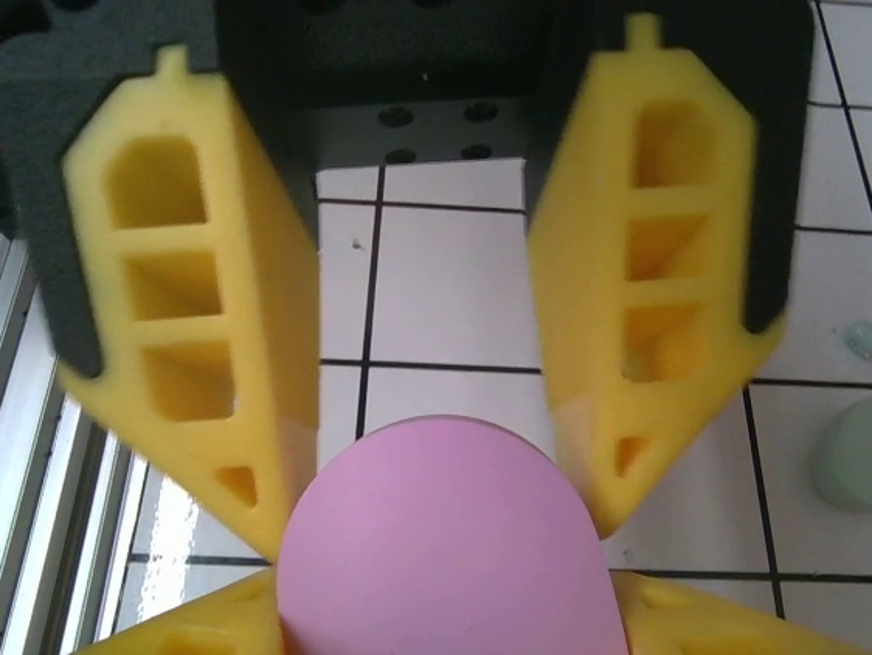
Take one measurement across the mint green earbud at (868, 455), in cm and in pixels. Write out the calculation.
Physical size ≈ 5.5 cm
Edges: (868, 398), (868, 509)
Size in pixels = 509 - 398 = 111 px
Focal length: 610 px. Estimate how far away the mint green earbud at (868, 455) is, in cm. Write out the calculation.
Distance from the camera = focal length × physical size / size in pixels = 610 × 5.5 / 111 = 30.2 cm
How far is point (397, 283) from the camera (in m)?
0.333
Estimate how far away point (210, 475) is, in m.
0.078
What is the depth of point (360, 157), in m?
0.121
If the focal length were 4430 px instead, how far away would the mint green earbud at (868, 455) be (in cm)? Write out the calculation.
Distance from the camera = focal length × physical size / size in pixels = 4430 × 5.5 / 111 = 219.5 cm
